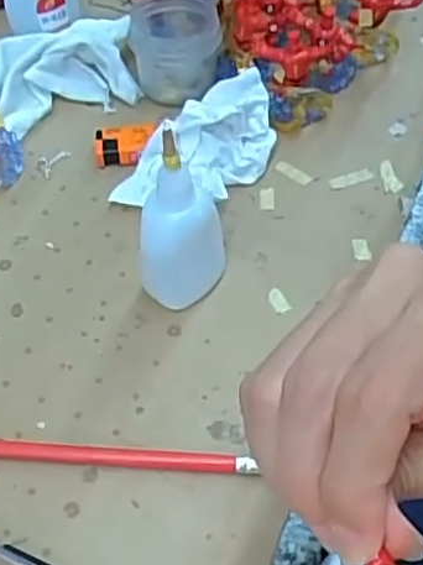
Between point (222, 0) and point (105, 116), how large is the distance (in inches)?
3.82

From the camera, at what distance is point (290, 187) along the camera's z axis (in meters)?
0.432

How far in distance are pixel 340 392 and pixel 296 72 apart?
29.8 cm

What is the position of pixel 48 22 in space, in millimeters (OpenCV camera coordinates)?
(-104, -166, 495)

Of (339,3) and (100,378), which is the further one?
(339,3)

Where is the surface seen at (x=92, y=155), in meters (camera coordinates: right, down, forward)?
(-0.070, -0.074, 0.449)

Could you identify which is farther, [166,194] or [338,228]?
[338,228]

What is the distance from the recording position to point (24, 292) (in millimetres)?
392

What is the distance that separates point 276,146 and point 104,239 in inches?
4.47

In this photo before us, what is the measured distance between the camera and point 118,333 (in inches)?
14.80

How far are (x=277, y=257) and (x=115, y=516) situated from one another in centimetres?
15.8

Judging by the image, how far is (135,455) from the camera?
0.331 metres

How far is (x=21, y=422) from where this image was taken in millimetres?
347

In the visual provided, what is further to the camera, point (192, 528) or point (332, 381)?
point (192, 528)

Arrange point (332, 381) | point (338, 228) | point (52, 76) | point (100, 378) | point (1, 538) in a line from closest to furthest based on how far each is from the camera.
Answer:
point (332, 381)
point (1, 538)
point (100, 378)
point (338, 228)
point (52, 76)

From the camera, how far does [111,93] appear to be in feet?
1.564

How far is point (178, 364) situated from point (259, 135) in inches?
5.71

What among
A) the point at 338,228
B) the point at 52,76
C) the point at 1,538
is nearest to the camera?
the point at 1,538

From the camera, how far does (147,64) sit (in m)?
0.464

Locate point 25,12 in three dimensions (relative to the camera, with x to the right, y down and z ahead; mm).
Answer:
(-118, -171, 491)

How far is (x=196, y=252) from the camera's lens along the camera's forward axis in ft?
1.176

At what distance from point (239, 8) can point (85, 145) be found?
12.4cm

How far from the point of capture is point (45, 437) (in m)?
0.341
